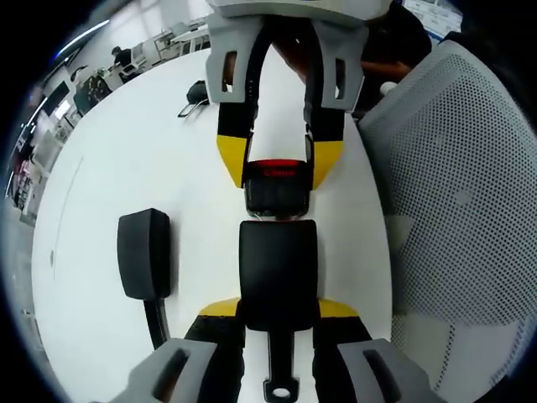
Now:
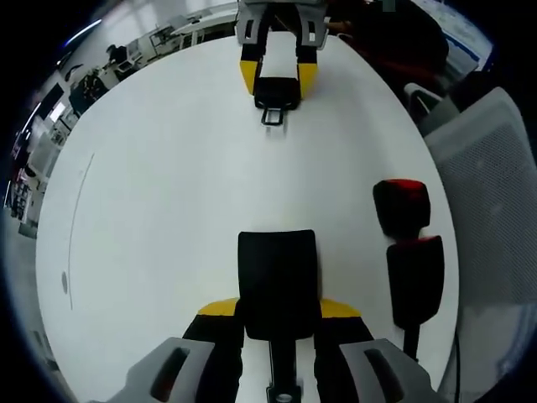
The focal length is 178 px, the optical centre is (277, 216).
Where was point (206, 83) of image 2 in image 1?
[163, 98]
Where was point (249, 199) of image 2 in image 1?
[152, 191]
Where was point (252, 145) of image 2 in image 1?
[167, 150]
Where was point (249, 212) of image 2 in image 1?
[149, 200]
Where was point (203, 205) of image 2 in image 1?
[129, 195]
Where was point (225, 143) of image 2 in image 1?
[153, 149]
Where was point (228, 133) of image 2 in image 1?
[157, 142]
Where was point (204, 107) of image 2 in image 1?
[153, 120]
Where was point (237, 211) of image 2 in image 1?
[144, 199]
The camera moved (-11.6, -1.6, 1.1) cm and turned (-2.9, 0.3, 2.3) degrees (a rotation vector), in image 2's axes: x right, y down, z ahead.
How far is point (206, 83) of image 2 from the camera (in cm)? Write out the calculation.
Match in image 1: (163, 98)
Lens distortion: too large to triangulate
Depth ≈ 21.0 cm
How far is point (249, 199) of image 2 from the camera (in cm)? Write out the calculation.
Match in image 1: (152, 191)
Lens distortion: too large to triangulate
Depth ≈ 14.6 cm
